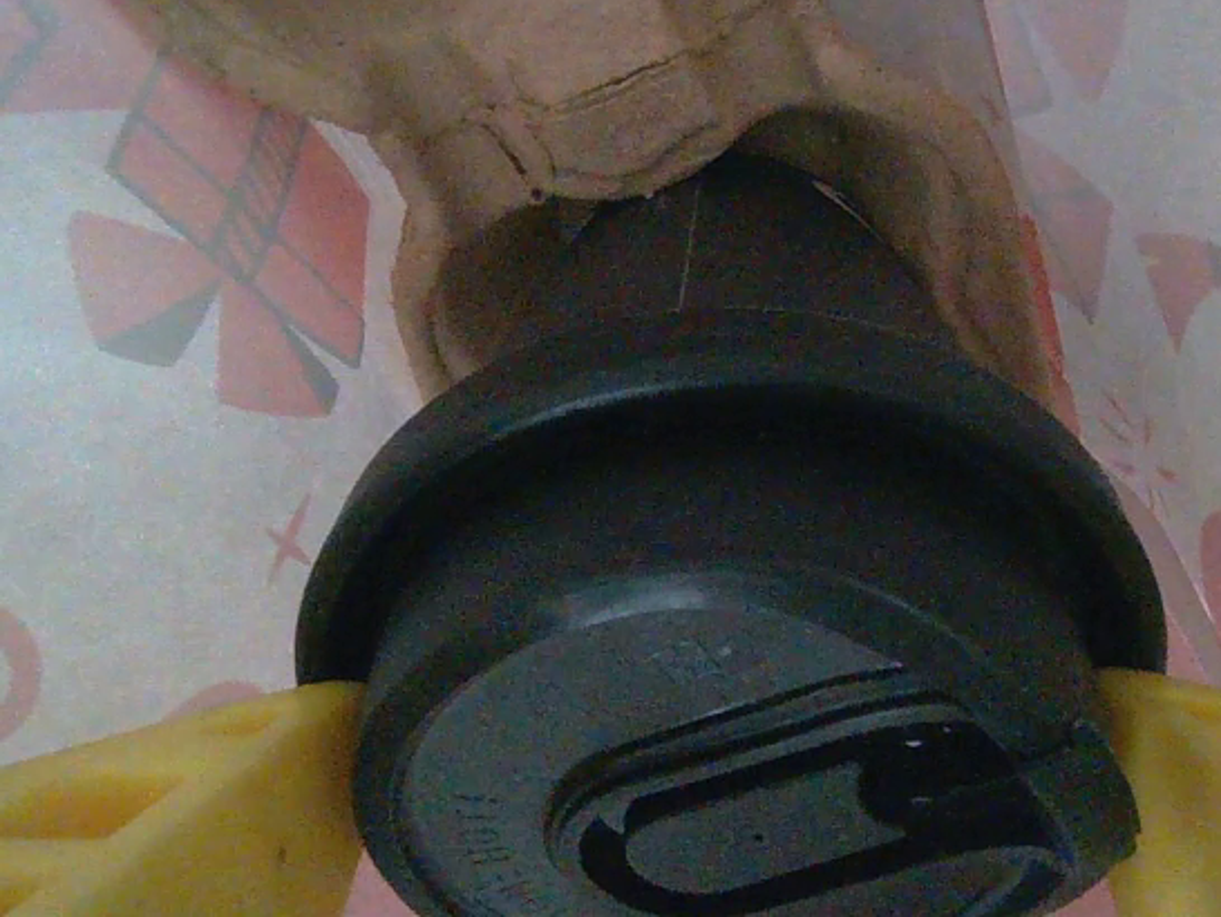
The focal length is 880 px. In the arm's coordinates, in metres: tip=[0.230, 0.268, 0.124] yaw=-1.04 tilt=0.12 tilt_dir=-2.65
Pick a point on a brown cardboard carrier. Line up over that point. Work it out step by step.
Brown cardboard carrier: at (562, 45)
Where the gripper would land: (728, 711)
Error right in the picture ≈ -0.022 m
Error up in the picture ≈ 0.056 m
Picture right, in the arm's axes = (cos(yaw), sin(yaw)) = (cos(-1.04), sin(-1.04)) = (0.506, -0.862)
Picture up, in the arm's axes = (-sin(yaw), cos(yaw)) = (0.862, 0.506)
Move = error right × picture right + error up × picture up = -0.022 × (0.506, -0.862) + 0.056 × (0.862, 0.506) = (0.037, 0.047) m
Target = tip + move = (0.230, 0.268) + (0.037, 0.047) = (0.267, 0.315) m
Distance to move = √(0.037² + 0.047²) = 0.060 m
Lined up already (within 0.02 m)? 0.060 ≥ 0.02, so no
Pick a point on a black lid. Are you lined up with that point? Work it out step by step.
Black lid: at (739, 674)
Where the gripper would land: (728, 711)
Error right in the picture ≈ 0.001 m
Error up in the picture ≈ 0.021 m
Picture right, in the arm's axes = (cos(yaw), sin(yaw)) = (cos(-1.04), sin(-1.04)) = (0.506, -0.862)
Picture up, in the arm's axes = (-sin(yaw), cos(yaw)) = (0.862, 0.506)
Move = error right × picture right + error up × picture up = 0.001 × (0.506, -0.862) + 0.021 × (0.862, 0.506) = (0.019, 0.010) m
Target = tip + move = (0.230, 0.268) + (0.019, 0.010) = (0.249, 0.278) m
Distance to move = √(0.019² + 0.010²) = 0.021 m
Lined up (within 0.02 m)? 0.021 ≥ 0.02, so no
